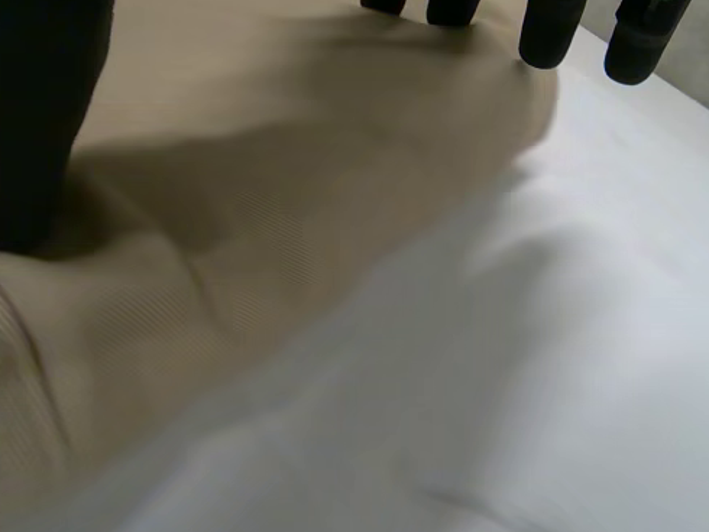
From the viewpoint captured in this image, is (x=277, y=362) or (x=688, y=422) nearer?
(x=277, y=362)

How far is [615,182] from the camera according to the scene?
0.921 ft

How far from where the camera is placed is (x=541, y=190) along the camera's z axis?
24.2 centimetres

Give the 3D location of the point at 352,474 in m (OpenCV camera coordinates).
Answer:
(0.000, 0.043, 0.118)

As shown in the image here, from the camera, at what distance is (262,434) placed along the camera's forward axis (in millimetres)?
119

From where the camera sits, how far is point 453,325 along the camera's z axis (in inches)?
6.35

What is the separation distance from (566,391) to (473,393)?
0.03 metres

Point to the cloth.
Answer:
[272, 175]

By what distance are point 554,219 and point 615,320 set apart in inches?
2.10

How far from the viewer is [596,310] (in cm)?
19.1

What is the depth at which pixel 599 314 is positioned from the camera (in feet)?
0.62

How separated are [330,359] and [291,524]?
0.04m

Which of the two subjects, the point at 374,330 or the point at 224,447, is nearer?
the point at 224,447

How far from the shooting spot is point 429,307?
16.3cm

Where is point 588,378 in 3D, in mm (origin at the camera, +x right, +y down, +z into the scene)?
(68, 33, 164)

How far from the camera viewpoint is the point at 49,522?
0.10 metres

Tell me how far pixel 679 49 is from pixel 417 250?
1.611 ft

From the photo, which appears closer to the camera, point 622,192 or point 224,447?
point 224,447
